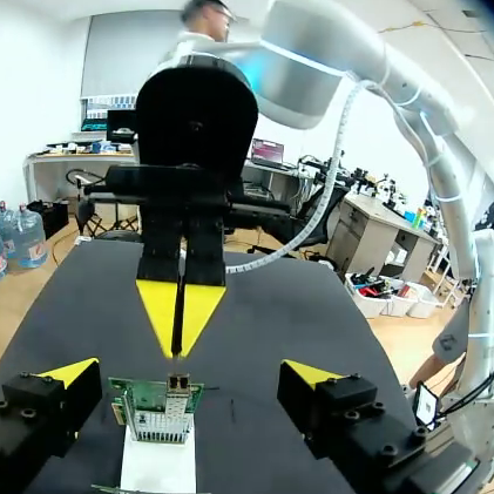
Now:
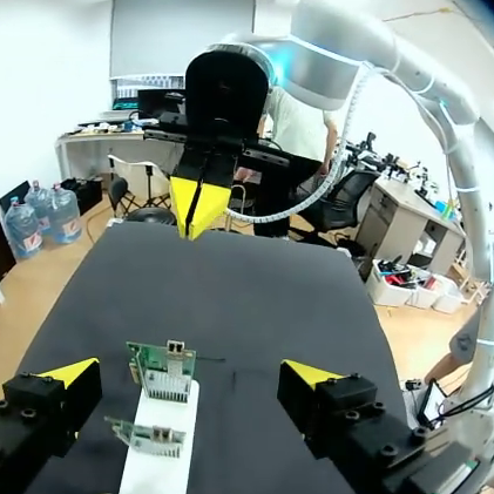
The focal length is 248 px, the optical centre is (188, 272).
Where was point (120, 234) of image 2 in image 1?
[89, 251]
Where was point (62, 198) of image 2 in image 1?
[28, 220]
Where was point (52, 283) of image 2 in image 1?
[17, 309]
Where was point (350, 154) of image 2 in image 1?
[317, 171]
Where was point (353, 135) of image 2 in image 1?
[320, 153]
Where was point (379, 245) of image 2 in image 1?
[351, 259]
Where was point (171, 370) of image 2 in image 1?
[171, 409]
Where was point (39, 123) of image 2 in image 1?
[8, 141]
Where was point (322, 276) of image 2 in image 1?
[308, 289]
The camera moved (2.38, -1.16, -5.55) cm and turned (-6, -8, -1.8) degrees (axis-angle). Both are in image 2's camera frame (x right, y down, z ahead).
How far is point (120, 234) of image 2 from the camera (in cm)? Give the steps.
In image 1: (89, 251)
Lens distortion: too large to triangulate
Depth by eye ~ 62.4 cm
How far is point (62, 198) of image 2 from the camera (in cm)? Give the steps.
In image 1: (28, 220)
Lens distortion: too large to triangulate
Depth by eye ~ 167.1 cm
